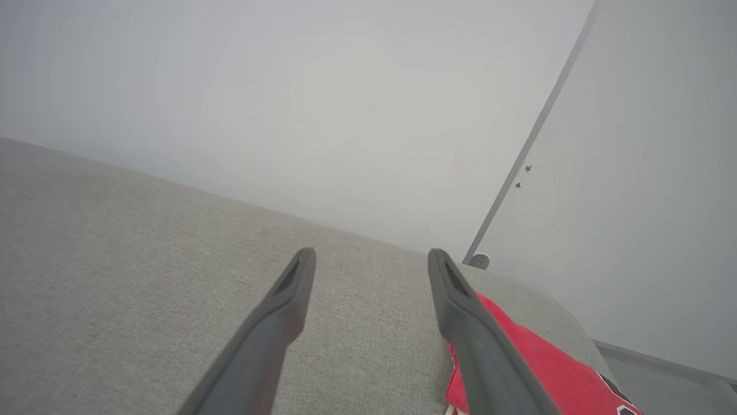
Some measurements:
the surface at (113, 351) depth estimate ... 204mm
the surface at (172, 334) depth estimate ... 225mm
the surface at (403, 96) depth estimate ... 483mm
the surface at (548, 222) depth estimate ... 622mm
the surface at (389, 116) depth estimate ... 503mm
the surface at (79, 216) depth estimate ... 317mm
